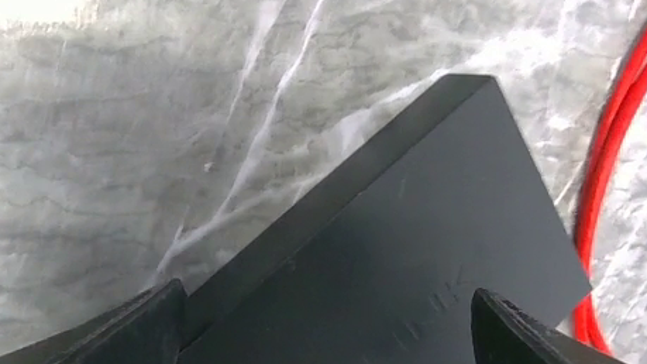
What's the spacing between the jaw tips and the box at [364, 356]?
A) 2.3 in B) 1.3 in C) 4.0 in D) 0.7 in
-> B
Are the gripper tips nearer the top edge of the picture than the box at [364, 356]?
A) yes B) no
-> A
